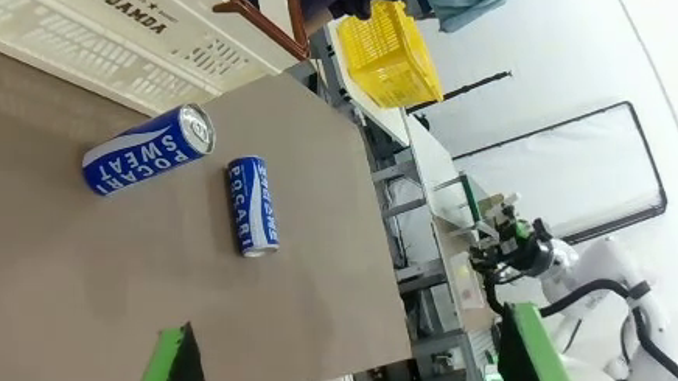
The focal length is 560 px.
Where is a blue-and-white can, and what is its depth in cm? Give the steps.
Position in the image: (257, 235)
Edge pixels: (244, 158), (260, 255)
Size in pixels = √((260 − 244)² + (255 − 158)²) = 98 px
Actual size ≈ 13.5 cm
Distance from the camera = focal length × actual size ÷ size in pixels = 560 × 13.5 ÷ 98 = 77.1 cm
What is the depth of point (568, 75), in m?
4.387
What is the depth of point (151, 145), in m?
0.497
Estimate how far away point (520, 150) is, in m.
4.484
